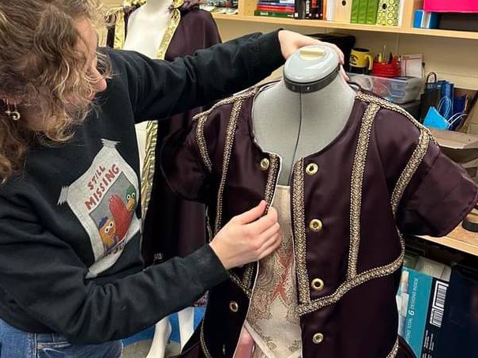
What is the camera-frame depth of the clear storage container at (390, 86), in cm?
200.4
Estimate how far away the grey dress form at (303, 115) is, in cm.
89.9
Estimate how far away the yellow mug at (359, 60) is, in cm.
213.3
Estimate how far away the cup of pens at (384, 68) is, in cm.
204.9
